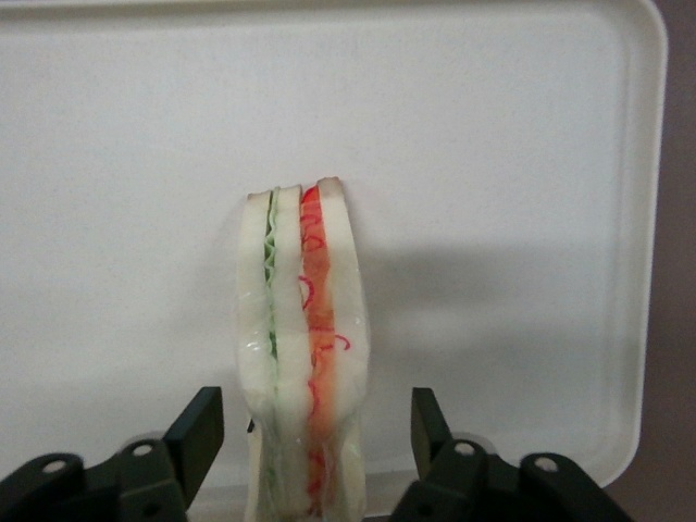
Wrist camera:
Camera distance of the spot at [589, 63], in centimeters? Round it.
Maybe 20cm.
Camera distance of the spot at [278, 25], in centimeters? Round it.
Maybe 19cm.
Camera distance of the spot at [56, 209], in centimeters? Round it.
Maybe 20cm.
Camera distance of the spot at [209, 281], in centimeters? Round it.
Maybe 21cm.
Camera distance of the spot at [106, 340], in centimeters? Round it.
Maybe 21cm.
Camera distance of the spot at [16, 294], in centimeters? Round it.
Maybe 21cm.
